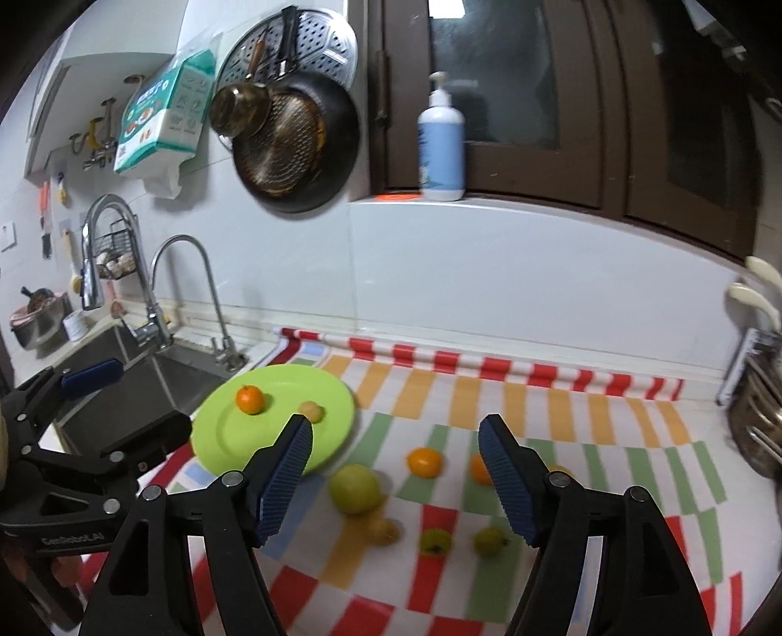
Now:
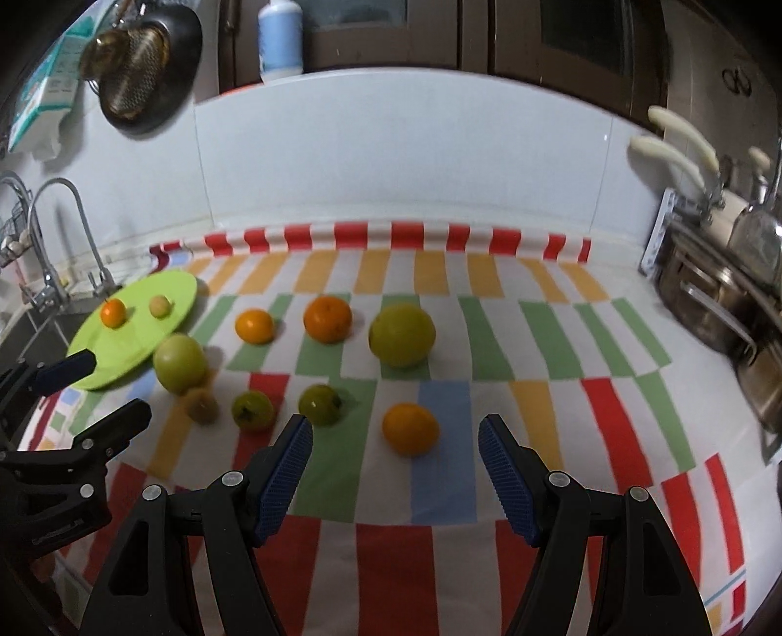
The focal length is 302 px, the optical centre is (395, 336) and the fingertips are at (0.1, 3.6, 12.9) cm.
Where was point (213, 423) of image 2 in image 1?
[389, 546]
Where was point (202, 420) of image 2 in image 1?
[380, 543]
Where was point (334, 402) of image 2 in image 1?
[502, 542]
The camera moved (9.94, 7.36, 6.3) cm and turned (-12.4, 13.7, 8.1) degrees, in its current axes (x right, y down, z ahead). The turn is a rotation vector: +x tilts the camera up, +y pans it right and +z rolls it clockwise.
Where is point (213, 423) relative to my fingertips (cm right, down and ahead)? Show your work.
Same point in image 1: (389, 546)
Lens distortion: too large to triangulate
Estimated depth ~ 19.1 cm
Right of the camera ~ -13.7 cm
Down from the camera ~ 6.5 cm
Offset = (right, down, depth) - fingertips = (-13.7, 6.5, 19.1) - (0.1, 3.6, 12.9) = (-13.8, 2.9, 6.2) cm
If I closed now, would that point be between the fingertips? no
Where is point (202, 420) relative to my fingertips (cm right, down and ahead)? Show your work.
Same point in image 1: (380, 543)
Lens distortion: too large to triangulate
Estimated depth ~ 18.4 cm
Right of the camera ~ -14.3 cm
Down from the camera ~ 6.2 cm
Offset = (right, down, depth) - fingertips = (-14.3, 6.2, 18.4) - (0.1, 3.6, 12.9) = (-14.4, 2.6, 5.5) cm
If I closed now, would that point be between the fingertips? no
